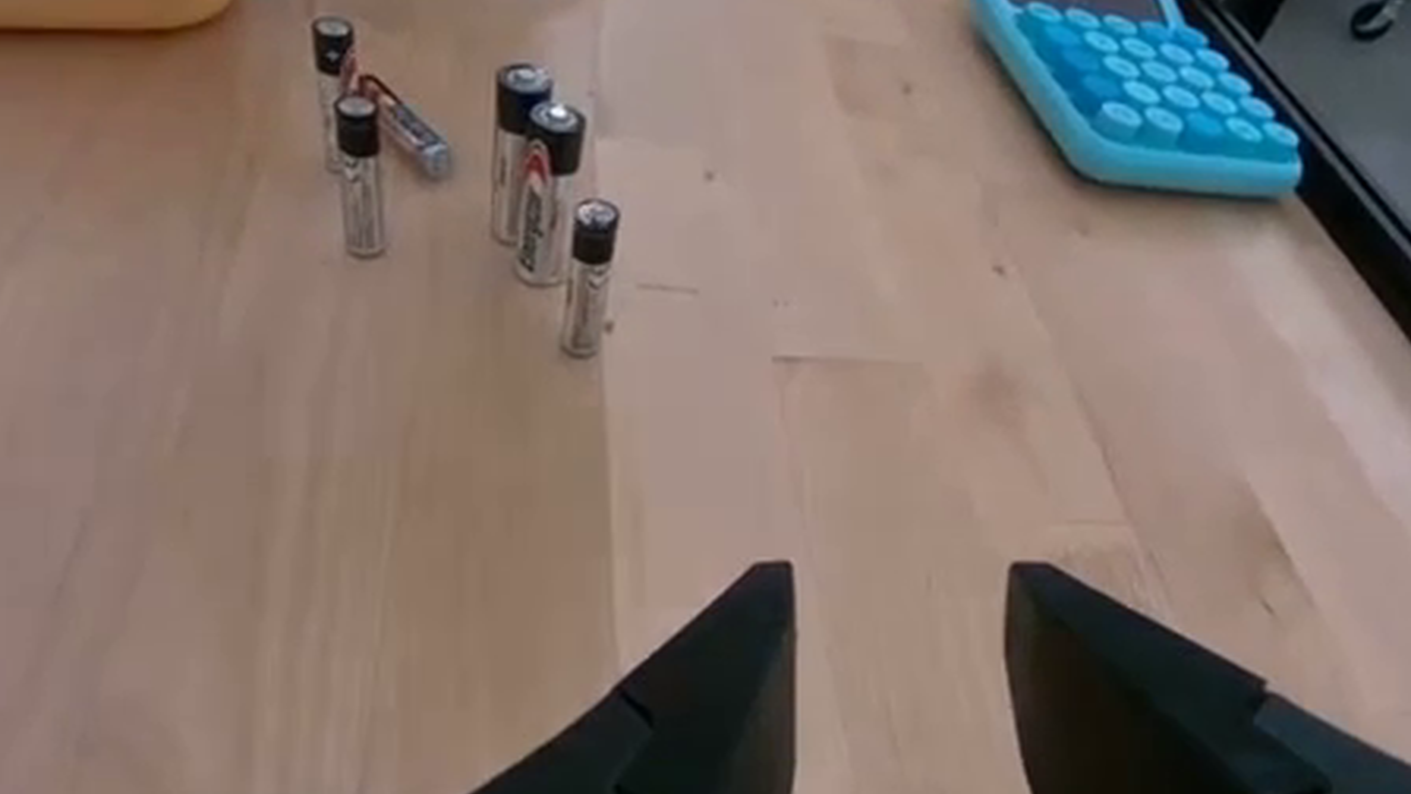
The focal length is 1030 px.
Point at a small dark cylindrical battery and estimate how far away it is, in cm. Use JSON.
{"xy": [552, 165], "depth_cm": 25.5}
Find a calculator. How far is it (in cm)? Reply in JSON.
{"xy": [1160, 121], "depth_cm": 38.8}
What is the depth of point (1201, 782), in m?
0.06
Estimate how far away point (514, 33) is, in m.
0.36
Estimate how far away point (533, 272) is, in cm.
27.8
